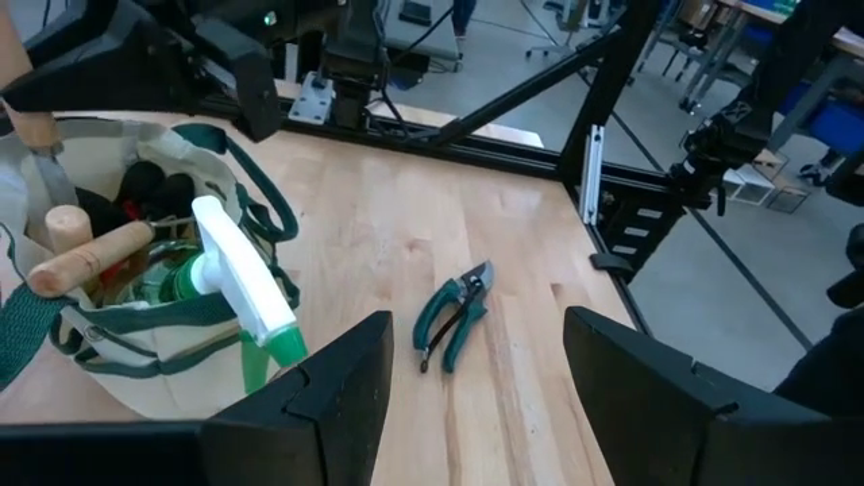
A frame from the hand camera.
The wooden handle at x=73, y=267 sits 20cm from the gripper's fingertips.
